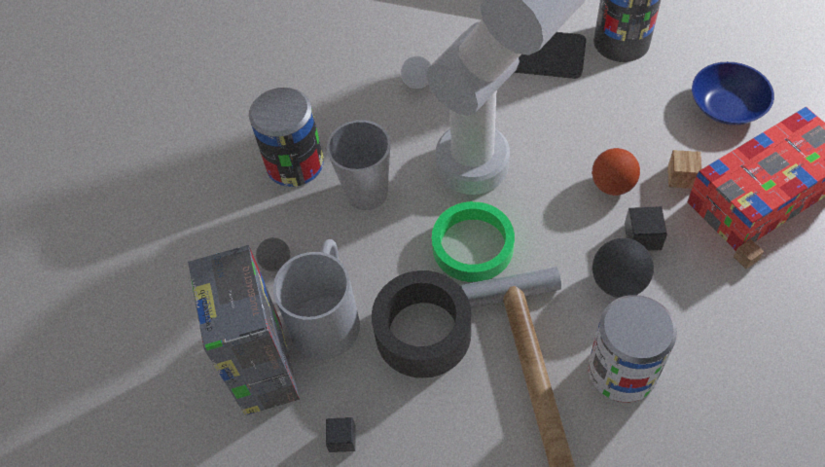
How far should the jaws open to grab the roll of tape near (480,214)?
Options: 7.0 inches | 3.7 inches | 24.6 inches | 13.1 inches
3.7 inches
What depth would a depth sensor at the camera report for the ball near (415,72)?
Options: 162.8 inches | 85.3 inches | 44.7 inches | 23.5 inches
44.7 inches
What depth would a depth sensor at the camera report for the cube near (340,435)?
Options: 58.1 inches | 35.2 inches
35.2 inches
